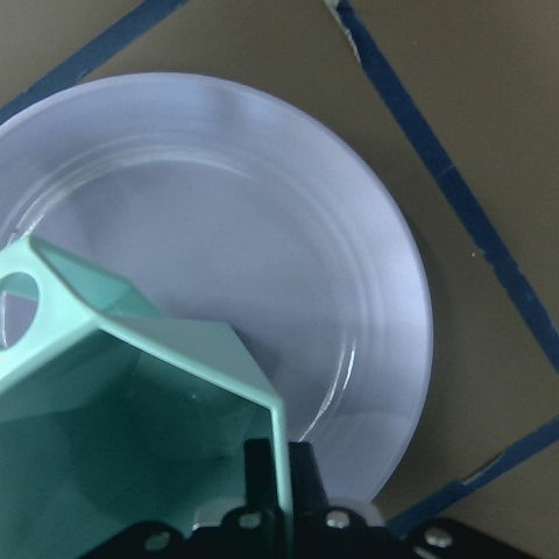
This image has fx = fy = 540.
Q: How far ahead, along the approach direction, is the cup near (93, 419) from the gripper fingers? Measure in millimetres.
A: 56 mm
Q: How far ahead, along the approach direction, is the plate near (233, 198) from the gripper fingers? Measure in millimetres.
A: 73 mm
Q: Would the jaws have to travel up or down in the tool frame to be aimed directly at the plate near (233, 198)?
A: up
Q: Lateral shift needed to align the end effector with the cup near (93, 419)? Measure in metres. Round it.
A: left 0.07 m
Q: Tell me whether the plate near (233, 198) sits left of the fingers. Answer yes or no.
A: yes
